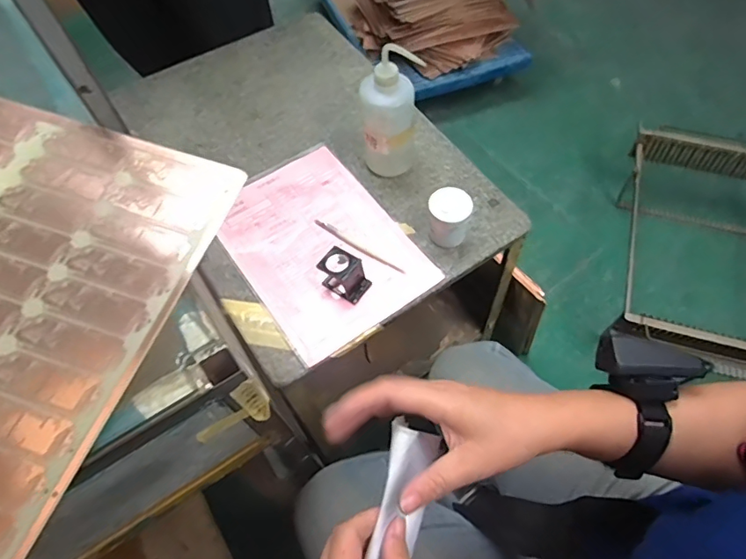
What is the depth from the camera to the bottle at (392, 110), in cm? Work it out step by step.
Edge pixels: (396, 44), (379, 175)
Actual size across the view: about 18.1 cm
Apparent size = sqrt((396 - 379)^2 + (175 - 44)^2) = 132 px
Focal length: about 510 px
Distance from the camera = focal length * actual size / apparent size = 510 * 18.1 / 132 = 69.9 cm
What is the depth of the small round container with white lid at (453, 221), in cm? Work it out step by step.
Edge pixels: (450, 186), (450, 248)
Actual size across the view: about 8.3 cm
Apparent size = 248 - 186 = 62 px
Distance from the camera = focal length * actual size / apparent size = 510 * 8.3 / 62 = 68.3 cm
